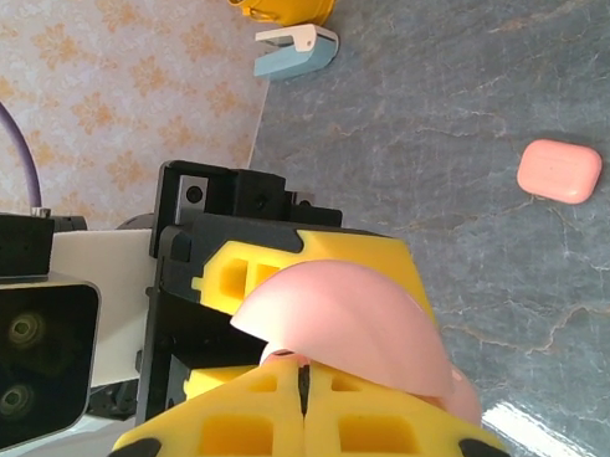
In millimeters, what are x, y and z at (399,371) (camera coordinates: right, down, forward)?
(15, 23, 80)

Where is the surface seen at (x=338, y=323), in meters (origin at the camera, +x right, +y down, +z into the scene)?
(0.006, 0.016, 0.085)

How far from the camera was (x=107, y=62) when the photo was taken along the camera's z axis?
654 millimetres

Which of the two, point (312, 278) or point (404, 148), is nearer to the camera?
point (312, 278)

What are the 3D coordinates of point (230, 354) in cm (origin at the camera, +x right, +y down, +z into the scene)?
(-2.4, 4.1, 16.0)

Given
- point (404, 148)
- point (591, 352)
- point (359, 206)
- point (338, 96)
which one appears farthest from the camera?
point (338, 96)

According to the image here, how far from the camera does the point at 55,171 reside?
65.2 cm

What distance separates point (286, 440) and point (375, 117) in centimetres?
51.8

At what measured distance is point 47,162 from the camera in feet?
2.11

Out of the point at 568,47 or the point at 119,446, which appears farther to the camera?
the point at 568,47

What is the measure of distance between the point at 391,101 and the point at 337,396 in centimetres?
49.8

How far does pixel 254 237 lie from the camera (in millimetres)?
127

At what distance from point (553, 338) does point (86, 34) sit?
2.113 ft

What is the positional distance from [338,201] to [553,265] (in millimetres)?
262

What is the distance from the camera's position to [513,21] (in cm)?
43.1

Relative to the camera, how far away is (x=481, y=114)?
0.45 meters

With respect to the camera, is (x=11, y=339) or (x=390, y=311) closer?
(x=390, y=311)

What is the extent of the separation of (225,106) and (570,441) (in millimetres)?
636

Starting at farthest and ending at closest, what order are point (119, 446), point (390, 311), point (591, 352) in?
point (591, 352)
point (390, 311)
point (119, 446)

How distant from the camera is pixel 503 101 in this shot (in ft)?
1.42

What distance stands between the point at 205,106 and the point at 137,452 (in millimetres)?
743

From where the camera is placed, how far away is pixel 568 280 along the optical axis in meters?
0.38

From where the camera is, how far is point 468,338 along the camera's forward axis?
1.437ft
